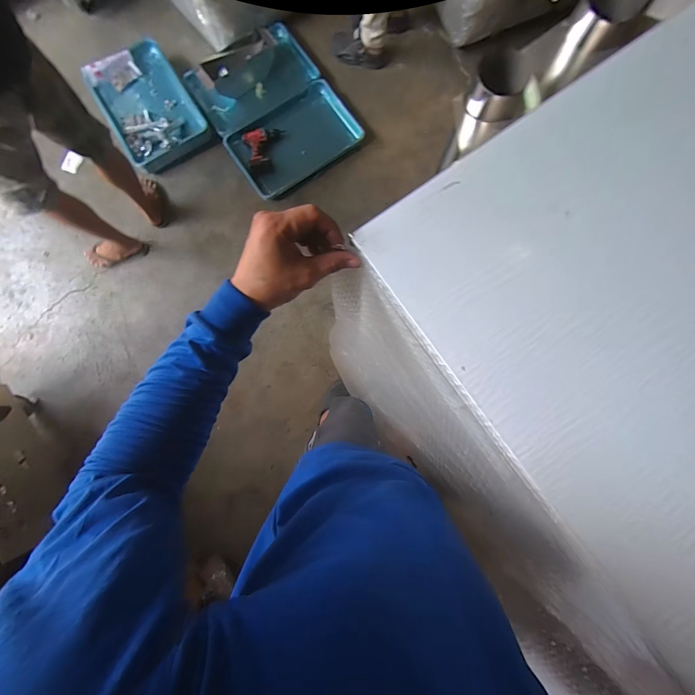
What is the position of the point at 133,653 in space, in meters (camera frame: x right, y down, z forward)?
(-0.090, 0.128, 0.130)

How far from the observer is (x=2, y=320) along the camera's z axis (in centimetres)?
136.6

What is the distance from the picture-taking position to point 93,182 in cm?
155.0

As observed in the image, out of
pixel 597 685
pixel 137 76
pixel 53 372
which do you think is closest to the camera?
pixel 597 685

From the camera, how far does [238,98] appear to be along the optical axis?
59.54 inches

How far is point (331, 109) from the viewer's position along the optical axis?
150.0 centimetres

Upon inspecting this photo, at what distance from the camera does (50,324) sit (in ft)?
4.489

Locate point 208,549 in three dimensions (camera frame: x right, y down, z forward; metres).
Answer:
(-0.552, 0.805, 1.240)

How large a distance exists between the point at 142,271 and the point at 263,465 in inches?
40.61

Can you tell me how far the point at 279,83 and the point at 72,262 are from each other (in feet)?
4.295

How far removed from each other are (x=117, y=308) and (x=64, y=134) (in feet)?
2.241

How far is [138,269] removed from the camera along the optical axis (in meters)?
1.409

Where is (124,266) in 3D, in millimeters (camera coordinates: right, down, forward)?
(-1007, -366, 1404)

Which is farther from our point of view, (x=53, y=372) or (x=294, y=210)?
(x=53, y=372)

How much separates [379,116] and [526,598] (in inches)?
79.29

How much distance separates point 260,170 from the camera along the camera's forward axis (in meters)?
1.434

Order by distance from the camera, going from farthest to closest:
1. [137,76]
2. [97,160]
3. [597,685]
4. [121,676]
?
1. [137,76]
2. [97,160]
3. [597,685]
4. [121,676]

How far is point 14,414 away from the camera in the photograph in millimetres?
1126

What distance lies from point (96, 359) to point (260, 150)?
118.9 cm

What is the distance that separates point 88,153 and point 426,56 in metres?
1.524

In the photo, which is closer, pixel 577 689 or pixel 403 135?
pixel 577 689

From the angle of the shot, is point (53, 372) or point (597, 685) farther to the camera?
point (53, 372)

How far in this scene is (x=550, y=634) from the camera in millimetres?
582
